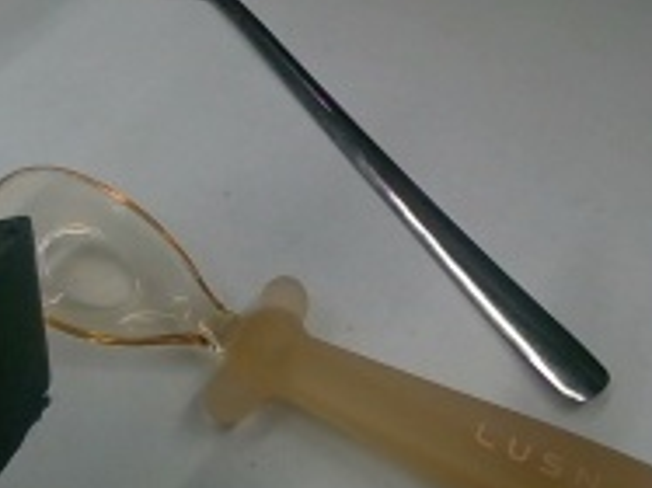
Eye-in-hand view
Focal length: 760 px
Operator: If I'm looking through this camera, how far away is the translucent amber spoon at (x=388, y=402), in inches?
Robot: Approx. 4.8 in.
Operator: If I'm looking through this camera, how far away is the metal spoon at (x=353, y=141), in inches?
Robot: Approx. 6.7 in.
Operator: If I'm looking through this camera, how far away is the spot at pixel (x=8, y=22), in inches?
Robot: Approx. 7.2 in.
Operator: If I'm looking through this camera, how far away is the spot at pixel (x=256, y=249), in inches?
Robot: Approx. 6.0 in.
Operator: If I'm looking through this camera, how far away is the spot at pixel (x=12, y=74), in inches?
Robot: Approx. 6.8 in.
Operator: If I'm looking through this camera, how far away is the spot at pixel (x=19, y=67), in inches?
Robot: Approx. 6.9 in.
